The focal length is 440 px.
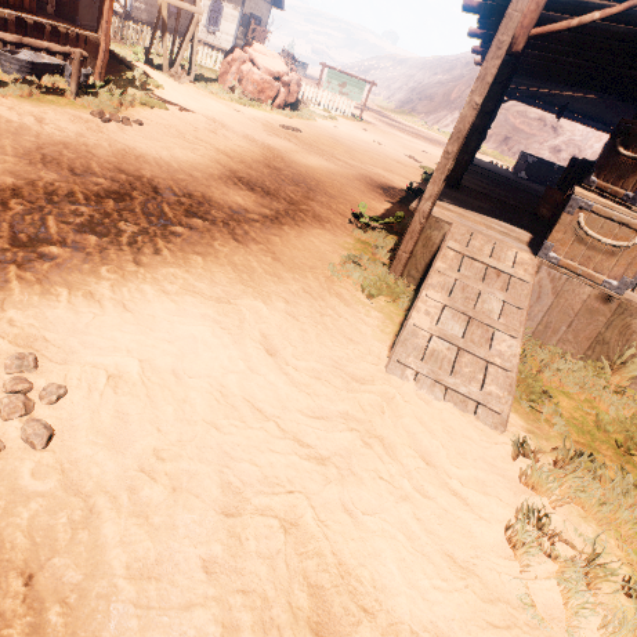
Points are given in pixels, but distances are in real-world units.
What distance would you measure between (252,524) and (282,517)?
0.18m

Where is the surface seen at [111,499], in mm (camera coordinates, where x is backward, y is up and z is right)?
(-2215, -845, -985)

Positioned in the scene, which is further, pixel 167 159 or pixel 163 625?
pixel 167 159

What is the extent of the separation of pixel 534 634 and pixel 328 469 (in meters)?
1.29

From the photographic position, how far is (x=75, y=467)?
2300mm

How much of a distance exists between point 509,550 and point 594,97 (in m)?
14.8

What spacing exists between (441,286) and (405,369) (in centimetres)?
117

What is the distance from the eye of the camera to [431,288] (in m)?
4.63

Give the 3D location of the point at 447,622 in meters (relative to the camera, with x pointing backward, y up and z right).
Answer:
(-2.32, -1.45, 0.62)

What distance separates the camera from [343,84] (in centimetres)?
2406

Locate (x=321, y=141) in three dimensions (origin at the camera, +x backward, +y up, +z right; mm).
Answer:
(-13727, 5748, 90)

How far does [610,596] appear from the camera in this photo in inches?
109

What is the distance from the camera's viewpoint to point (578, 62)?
8126 mm

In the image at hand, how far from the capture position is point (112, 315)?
10.8ft

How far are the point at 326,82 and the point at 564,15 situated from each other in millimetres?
20924

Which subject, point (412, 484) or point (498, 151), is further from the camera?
point (498, 151)

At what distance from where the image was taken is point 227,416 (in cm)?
289

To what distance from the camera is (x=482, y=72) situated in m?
4.43

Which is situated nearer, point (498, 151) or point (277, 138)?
point (277, 138)

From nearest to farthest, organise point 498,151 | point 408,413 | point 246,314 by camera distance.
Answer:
1. point 408,413
2. point 246,314
3. point 498,151

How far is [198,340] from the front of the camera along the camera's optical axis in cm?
342

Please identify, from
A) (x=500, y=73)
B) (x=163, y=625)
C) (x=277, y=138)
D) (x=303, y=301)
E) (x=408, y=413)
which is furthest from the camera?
(x=277, y=138)

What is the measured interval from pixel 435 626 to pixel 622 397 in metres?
3.78
